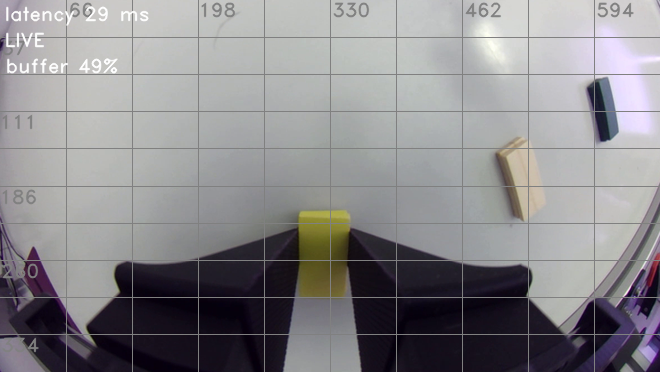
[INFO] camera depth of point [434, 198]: 11.4 cm
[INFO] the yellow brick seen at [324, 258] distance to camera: 12.8 cm
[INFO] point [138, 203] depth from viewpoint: 12.3 cm
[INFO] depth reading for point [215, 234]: 12.3 cm
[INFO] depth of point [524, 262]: 11.9 cm
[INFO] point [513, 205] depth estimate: 11.0 cm
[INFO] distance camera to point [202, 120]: 11.1 cm
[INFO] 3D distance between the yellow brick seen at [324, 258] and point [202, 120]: 9.3 cm
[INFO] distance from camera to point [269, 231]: 12.1 cm
